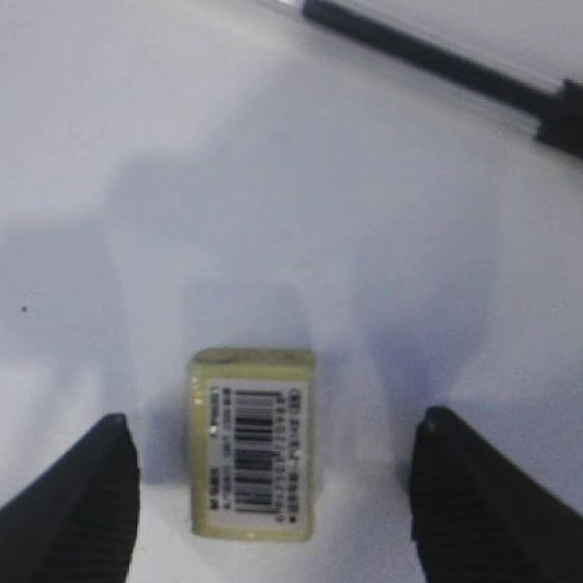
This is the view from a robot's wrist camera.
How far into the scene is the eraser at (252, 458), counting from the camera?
Around 11.3 centimetres
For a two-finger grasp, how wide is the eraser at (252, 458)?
Around 2.2 centimetres
